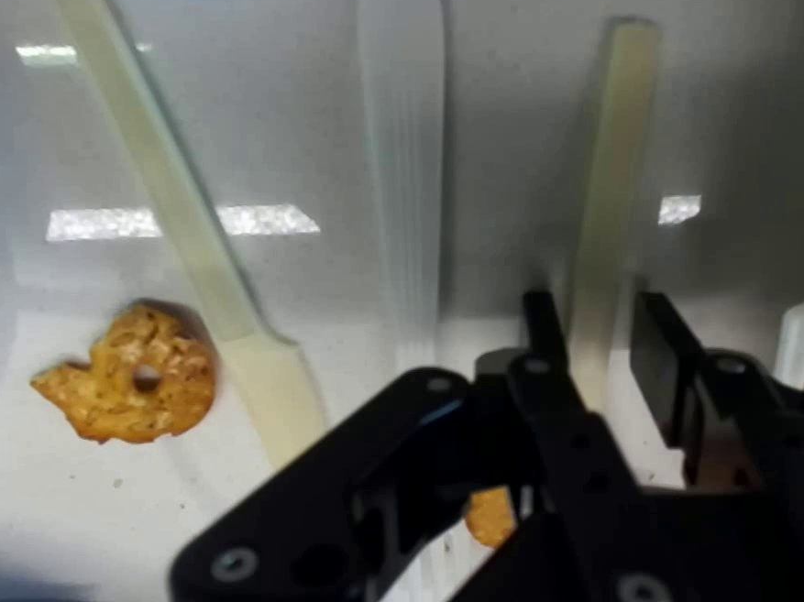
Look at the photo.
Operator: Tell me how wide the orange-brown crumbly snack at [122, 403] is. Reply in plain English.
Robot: It's about 2.8 centimetres across.
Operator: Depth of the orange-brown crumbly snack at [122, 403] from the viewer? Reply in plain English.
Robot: Around 16.1 centimetres.
